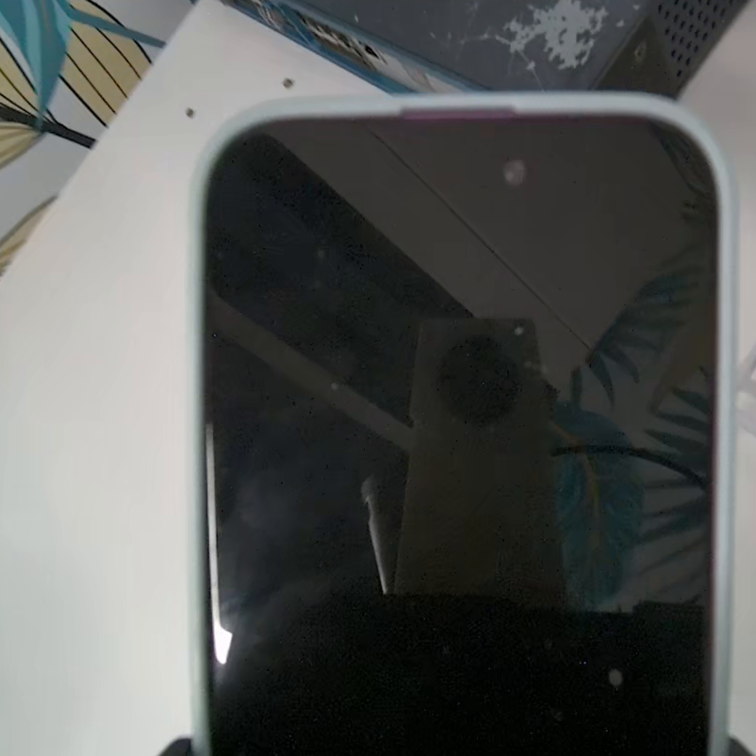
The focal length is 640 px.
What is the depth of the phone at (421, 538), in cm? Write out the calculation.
True size ~ 6.9 cm
Edges: (207, 536), (727, 541)
Apparent size = sqrt((727 - 207)**2 + (541 - 536)**2) = 520 px
Depth = focal length * true size / apparent size = 640 * 6.9 / 520 = 8.5 cm
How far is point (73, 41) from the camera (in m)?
0.498
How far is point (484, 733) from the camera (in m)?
0.082
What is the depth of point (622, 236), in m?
0.083
